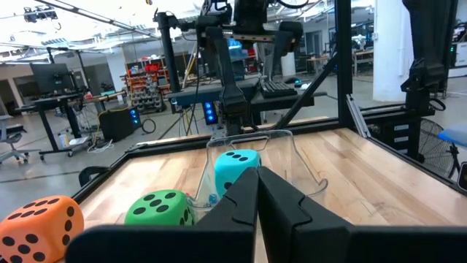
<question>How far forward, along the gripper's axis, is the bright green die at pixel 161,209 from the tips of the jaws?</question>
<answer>0.165 metres</answer>
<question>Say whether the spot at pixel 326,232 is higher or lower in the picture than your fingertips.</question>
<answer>lower</answer>
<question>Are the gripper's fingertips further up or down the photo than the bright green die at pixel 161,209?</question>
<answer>up</answer>
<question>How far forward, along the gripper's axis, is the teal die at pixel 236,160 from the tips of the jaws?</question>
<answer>0.288 metres</answer>
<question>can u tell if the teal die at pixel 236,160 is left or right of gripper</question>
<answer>left</answer>
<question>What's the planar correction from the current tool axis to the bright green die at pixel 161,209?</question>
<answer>0.110 metres left and 0.148 metres down</answer>
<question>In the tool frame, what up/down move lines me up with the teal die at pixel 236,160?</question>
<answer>0.135 metres down</answer>
